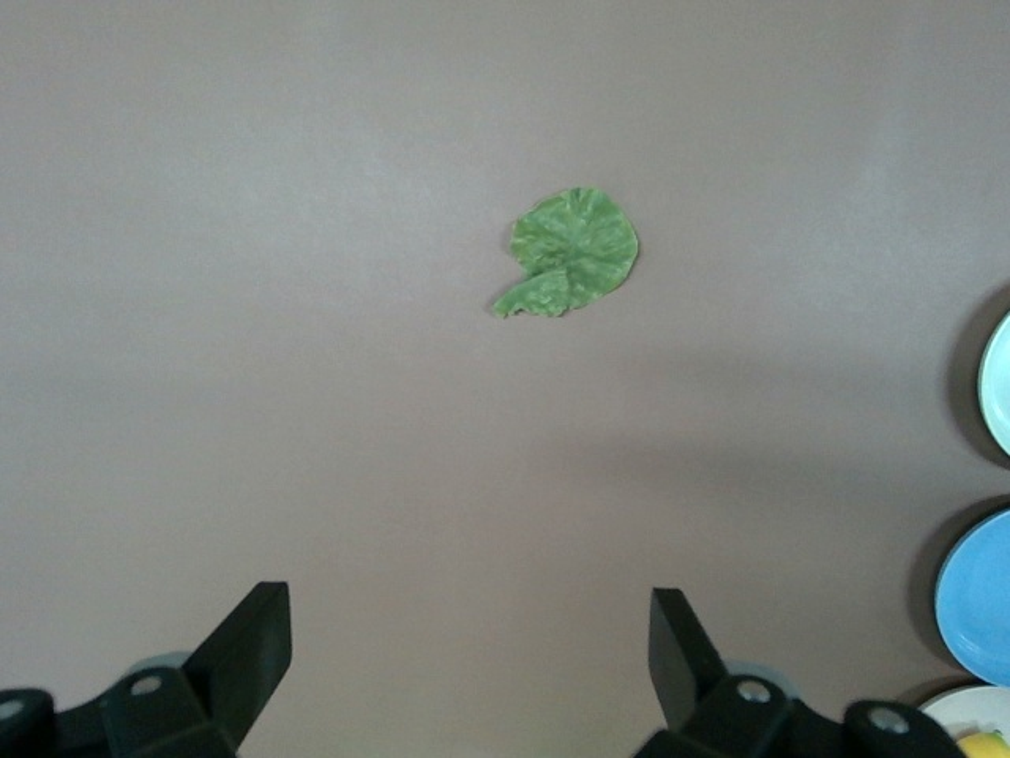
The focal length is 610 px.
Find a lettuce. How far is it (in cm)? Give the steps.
Location: (575, 253)
Edges: (533, 209), (583, 307)
Size in the image = √((583 − 533)² + (307 − 209)²) = 110 px
Physical size ≈ 10.3 cm
Distance = focal length × physical size / size in the image = 610 × 10.3 / 110 = 57.1 cm
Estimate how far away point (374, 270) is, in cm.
59.2
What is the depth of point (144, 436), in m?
0.636
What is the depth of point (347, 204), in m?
0.583
